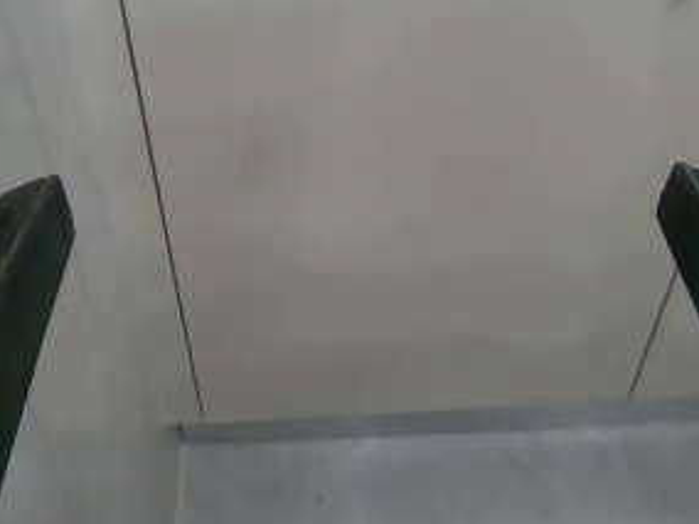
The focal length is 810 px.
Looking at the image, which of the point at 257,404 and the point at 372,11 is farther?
the point at 257,404

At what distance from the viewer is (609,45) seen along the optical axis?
493mm

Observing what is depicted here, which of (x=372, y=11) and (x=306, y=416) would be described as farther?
(x=306, y=416)

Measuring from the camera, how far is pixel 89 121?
500 mm

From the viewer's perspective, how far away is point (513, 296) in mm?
639

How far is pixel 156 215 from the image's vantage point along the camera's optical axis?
552mm

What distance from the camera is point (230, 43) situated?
0.462m

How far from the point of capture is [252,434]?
0.778 meters

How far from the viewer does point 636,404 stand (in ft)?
2.655

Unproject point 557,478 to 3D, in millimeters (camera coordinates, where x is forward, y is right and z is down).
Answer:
(786, 198, 207)

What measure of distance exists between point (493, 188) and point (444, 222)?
0.140ft

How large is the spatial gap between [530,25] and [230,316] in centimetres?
31.1

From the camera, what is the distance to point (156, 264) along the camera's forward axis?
0.585 metres

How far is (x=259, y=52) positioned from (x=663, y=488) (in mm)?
587

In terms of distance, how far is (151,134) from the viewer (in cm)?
49.8

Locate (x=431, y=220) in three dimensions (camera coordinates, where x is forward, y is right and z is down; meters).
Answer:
(0.572, 0.058, -0.030)

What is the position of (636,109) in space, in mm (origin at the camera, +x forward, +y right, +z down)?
(526, 185, -99)

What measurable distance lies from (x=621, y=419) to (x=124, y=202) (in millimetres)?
544

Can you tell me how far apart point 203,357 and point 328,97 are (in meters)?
0.272

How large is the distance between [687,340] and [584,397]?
10.6 cm

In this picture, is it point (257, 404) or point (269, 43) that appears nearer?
point (269, 43)
